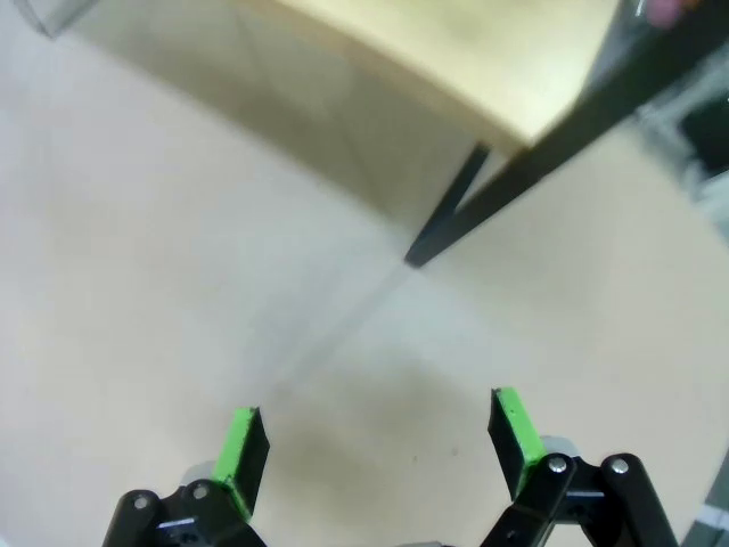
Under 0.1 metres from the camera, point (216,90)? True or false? False.
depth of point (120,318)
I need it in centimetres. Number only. 23.5
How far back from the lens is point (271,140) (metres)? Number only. 0.262
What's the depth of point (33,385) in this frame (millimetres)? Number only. 220
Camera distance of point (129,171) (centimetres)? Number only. 24.8
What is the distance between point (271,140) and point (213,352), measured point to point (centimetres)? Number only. 14.5
